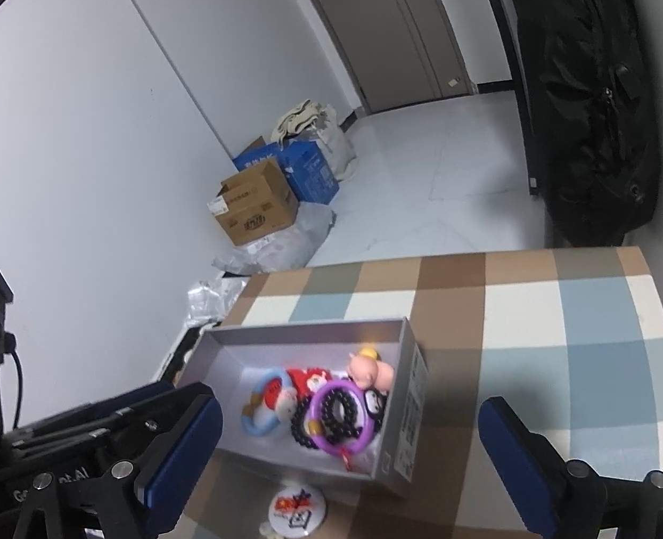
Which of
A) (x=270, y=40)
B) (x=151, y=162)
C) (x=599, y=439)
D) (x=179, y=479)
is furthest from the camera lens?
(x=270, y=40)

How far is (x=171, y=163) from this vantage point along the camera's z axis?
3.512 ft

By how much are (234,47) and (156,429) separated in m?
1.755

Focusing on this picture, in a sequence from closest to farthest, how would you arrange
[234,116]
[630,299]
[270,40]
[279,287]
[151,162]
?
1. [630,299]
2. [279,287]
3. [151,162]
4. [234,116]
5. [270,40]

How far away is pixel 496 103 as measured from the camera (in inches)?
66.29

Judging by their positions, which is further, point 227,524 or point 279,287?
point 279,287

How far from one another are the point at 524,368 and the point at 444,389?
0.058 meters

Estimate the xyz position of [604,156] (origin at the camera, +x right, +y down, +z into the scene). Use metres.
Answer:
(0.308, -0.144, 0.265)

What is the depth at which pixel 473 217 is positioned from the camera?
3.241 ft

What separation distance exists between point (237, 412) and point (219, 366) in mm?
45

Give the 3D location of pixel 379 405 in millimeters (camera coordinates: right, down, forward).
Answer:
(30, 85, 193)

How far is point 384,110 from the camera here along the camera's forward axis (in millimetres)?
2315

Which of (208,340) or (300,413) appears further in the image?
(208,340)

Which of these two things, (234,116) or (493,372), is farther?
(234,116)

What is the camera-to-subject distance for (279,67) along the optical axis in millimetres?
1631

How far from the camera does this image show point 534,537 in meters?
0.104

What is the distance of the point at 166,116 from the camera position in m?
1.042

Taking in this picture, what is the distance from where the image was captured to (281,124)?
1396 millimetres

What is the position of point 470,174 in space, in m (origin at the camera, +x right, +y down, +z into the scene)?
(0.538, -0.387, 1.179)

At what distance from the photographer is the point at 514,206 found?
3.070 feet

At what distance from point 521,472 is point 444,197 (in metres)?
1.174

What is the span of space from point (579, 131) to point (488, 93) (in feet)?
6.807

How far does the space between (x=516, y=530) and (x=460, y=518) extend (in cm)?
3.4
